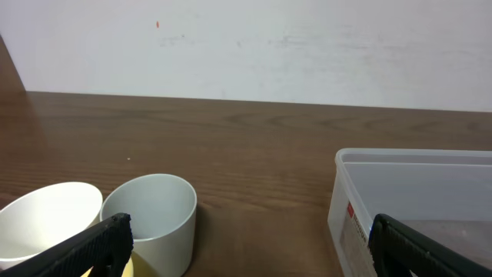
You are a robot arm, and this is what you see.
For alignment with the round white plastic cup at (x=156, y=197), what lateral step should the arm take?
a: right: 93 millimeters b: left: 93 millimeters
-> b
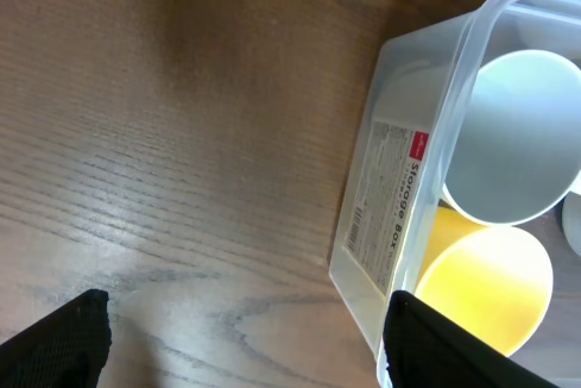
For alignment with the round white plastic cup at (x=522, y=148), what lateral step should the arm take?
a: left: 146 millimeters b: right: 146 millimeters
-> b
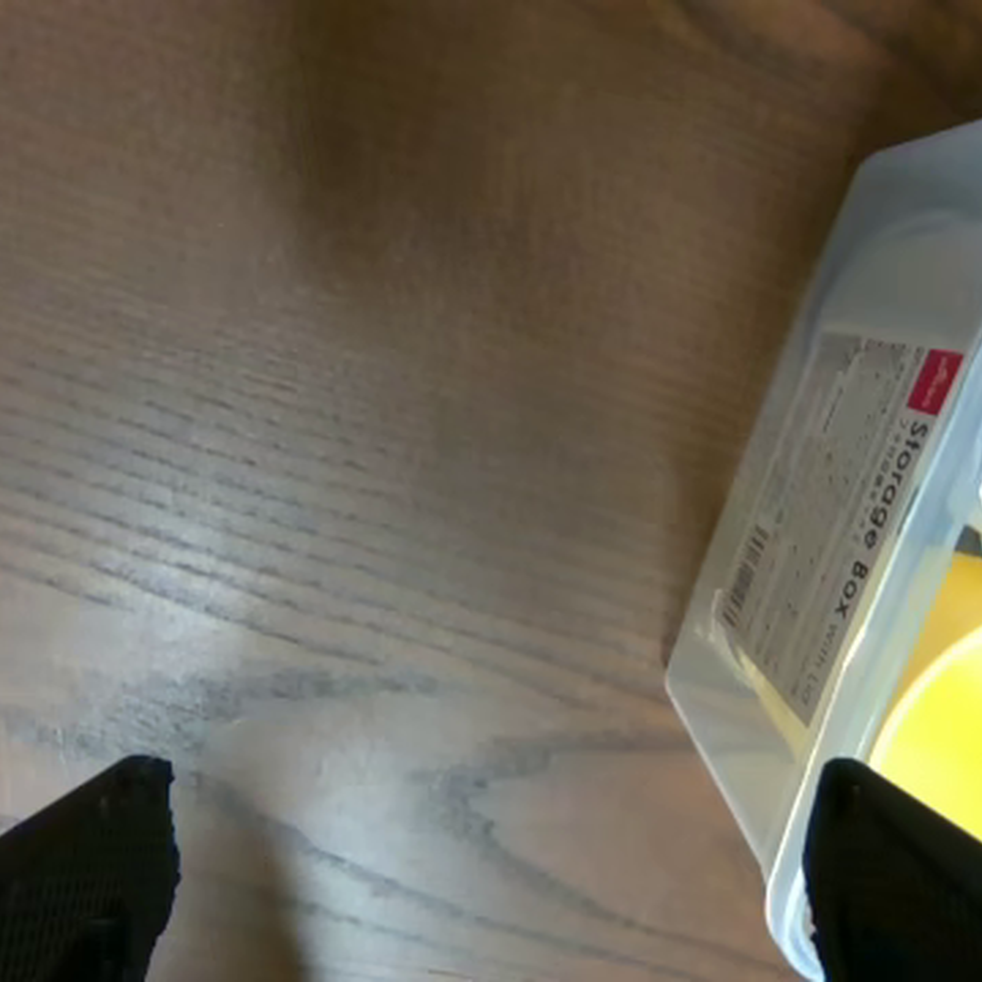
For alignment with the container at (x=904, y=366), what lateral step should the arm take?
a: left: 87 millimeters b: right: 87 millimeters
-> b
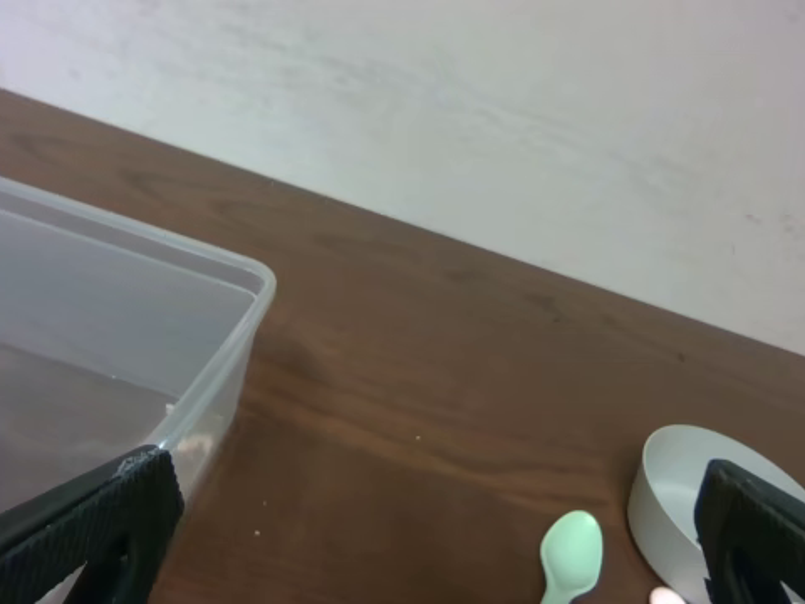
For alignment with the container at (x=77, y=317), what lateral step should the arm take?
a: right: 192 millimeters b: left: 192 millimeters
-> b
